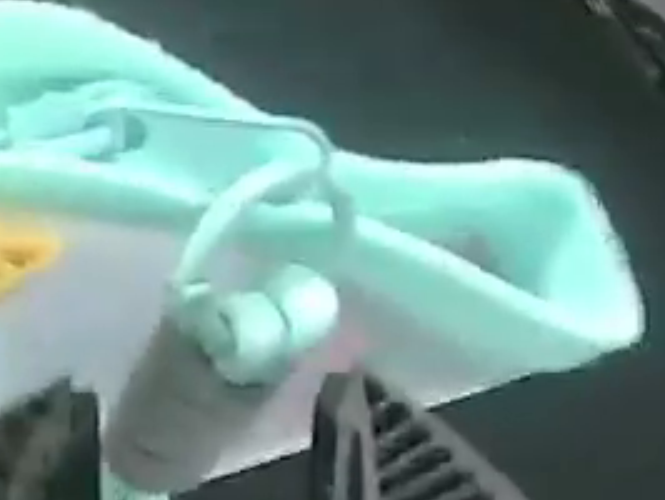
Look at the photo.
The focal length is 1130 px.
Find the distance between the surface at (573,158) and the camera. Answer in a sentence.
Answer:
The distance between the lens and the surface at (573,158) is 0.462 metres.
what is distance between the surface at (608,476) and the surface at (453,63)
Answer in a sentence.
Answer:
The distance from the surface at (608,476) to the surface at (453,63) is 0.171 metres.
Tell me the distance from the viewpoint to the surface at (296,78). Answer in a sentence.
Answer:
The surface at (296,78) sits 0.427 metres from the camera.
